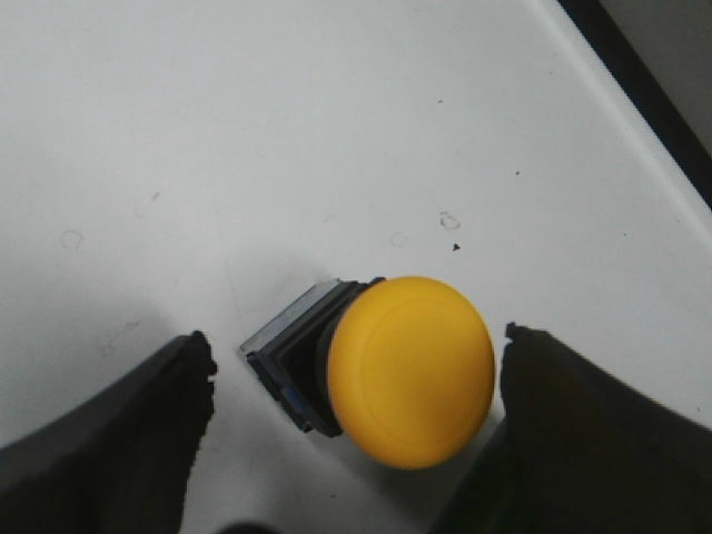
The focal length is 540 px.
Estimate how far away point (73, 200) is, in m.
0.16
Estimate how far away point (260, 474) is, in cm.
17.0
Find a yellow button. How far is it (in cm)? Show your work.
Position in the image: (412, 356)
Opposite edges: (411, 277), (411, 468)
Apparent size = 468 - 277 = 191 px
True size ≈ 3.8 cm
Depth = focal length · true size / apparent size = 540 · 3.8 / 191 = 10.7 cm
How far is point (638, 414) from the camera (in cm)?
8.1
